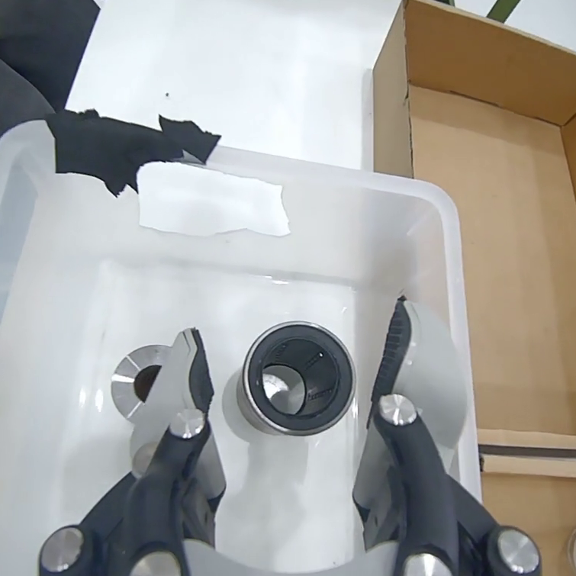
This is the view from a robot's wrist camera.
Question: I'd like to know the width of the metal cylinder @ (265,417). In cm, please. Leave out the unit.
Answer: 5.1

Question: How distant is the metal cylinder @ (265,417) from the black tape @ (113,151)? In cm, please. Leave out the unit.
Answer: 12.9

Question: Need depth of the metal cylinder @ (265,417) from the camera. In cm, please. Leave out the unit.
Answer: 15.6

